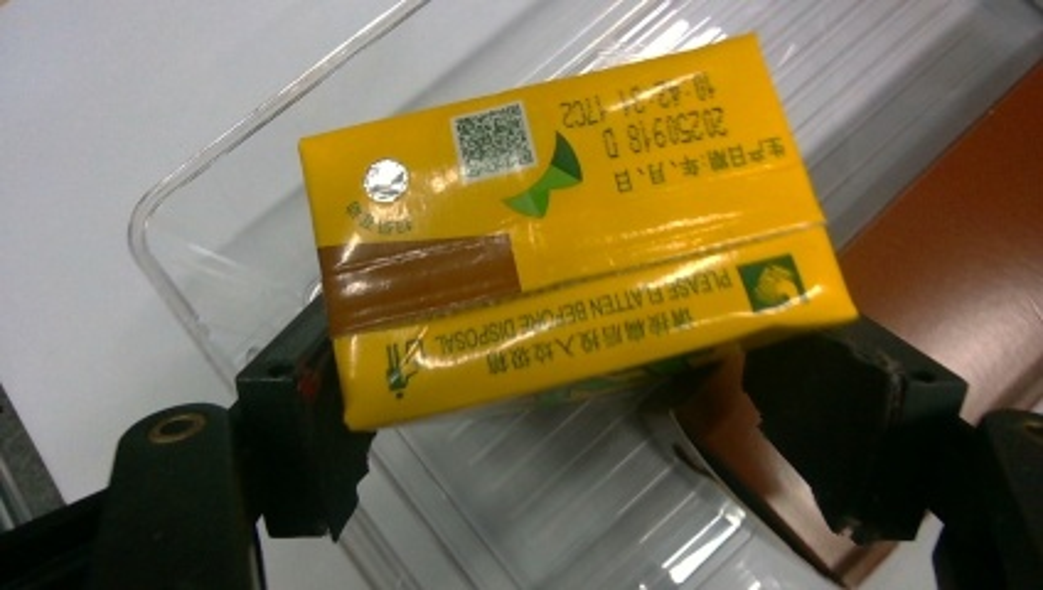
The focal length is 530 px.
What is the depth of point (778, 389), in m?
0.08
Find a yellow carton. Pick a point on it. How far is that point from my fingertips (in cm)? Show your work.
Where the fingertips would meet: pixel (569, 326), depth ≈ 11.2 cm
Yellow carton: pixel (569, 232), depth ≈ 6.9 cm
Ahead = object depth − fingertip depth = 6.9 − 11.2 = -4.3 cm
Right of the fingertips ≈ -0.4 cm
Down from the fingertips ≈ -1.5 cm
Straight-line distance = √(ahead² + right² + down²) = √((-4.3)² + (-0.4)² + (-1.5)²) = 4.6 cm
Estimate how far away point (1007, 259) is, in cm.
11.3
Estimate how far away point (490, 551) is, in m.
0.17
